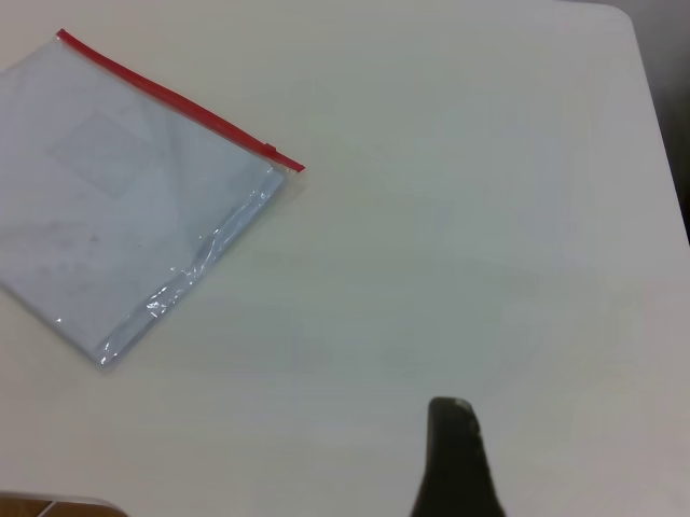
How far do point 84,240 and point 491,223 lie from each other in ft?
1.129

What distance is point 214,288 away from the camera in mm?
529

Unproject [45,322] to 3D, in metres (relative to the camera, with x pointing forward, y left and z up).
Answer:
(0.511, 0.226, -0.045)

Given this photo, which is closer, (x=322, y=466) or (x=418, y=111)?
(x=322, y=466)

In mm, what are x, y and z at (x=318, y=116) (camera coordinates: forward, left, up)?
(630, 20, 142)

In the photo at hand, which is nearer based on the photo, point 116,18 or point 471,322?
point 471,322

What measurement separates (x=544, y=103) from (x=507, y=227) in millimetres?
158

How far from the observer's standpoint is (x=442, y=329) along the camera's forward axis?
51.3cm

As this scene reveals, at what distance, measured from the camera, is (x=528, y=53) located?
68.3cm

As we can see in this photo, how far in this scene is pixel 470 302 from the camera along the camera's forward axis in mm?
526

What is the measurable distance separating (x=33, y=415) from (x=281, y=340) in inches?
7.20

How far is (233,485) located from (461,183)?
321 millimetres

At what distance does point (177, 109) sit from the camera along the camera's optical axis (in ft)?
2.069

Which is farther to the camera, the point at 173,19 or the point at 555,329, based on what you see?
the point at 173,19

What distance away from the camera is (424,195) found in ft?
1.910

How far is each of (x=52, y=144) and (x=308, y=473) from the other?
15.03 inches

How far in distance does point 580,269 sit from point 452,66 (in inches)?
10.09

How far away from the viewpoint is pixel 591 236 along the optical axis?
1.846 ft

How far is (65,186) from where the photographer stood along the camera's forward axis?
58.0 centimetres

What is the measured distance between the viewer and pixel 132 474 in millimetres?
451

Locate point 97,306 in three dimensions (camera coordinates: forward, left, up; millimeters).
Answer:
(518, 190, -33)
